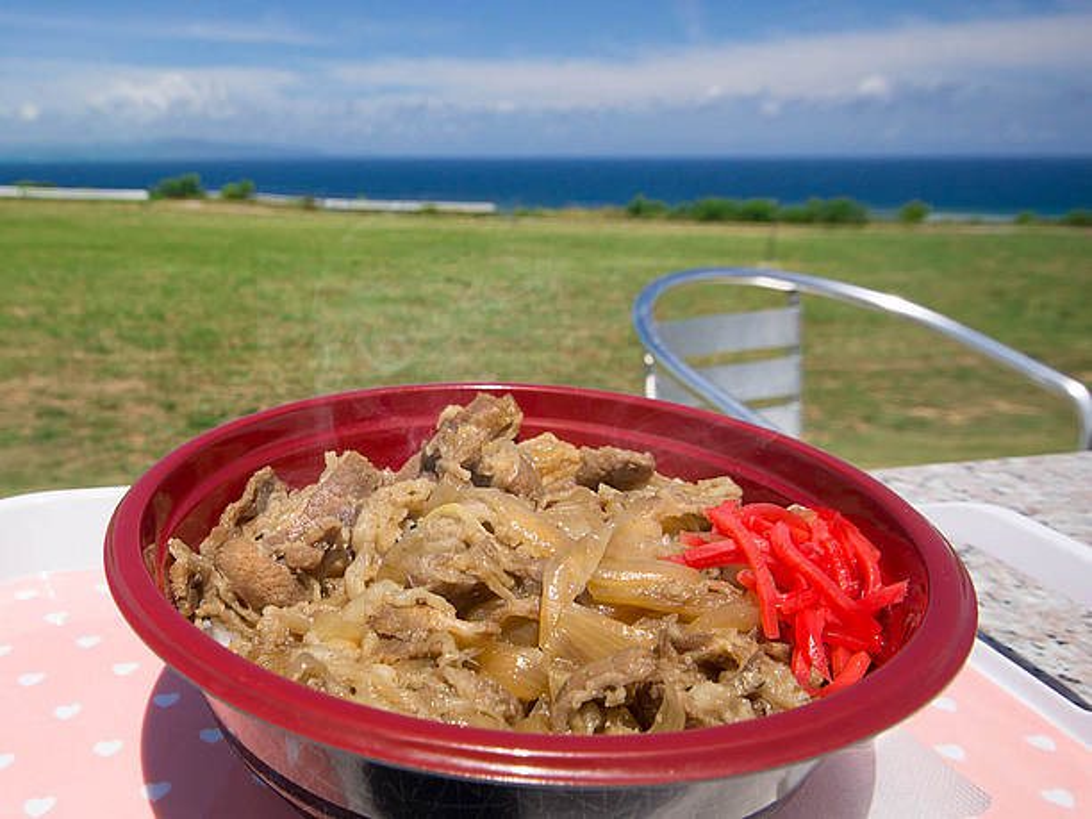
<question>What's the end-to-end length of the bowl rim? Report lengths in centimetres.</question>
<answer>Roughly 16.5 cm.</answer>
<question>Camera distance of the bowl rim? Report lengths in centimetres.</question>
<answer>I'd estimate 24.2 cm.</answer>
